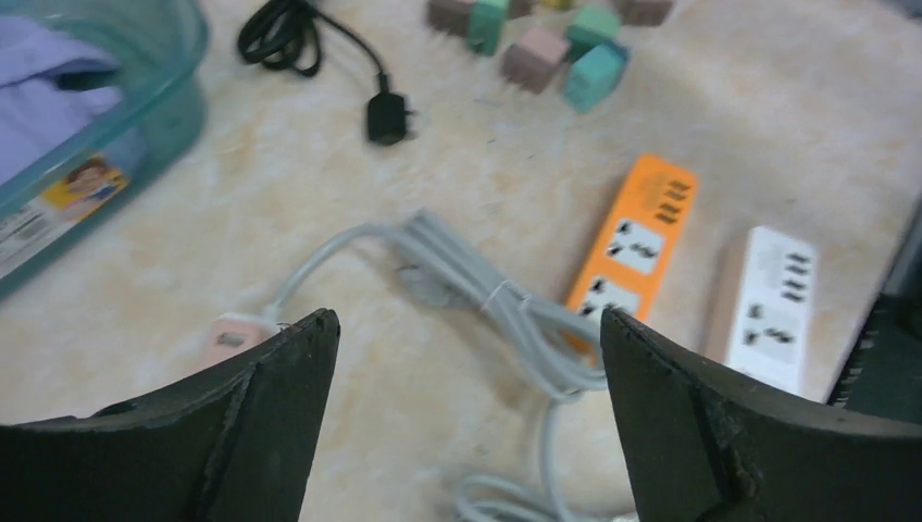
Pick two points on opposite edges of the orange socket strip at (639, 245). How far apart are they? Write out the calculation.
Real size ~ 5.0 cm
Endpoints: (602, 228), (669, 259)
Size in the image = sqrt((669 - 602)**2 + (259 - 228)**2) = 74 px
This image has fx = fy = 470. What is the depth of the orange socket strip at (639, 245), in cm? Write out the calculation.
Distance = focal length * real size / size in the image = 470 * 5.0 / 74 = 31.8 cm
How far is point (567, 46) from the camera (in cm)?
39.1
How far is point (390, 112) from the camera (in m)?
0.345
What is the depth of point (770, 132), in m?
0.405
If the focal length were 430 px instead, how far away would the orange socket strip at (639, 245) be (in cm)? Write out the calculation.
Distance = focal length * real size / size in the image = 430 * 5.0 / 74 = 29.1 cm
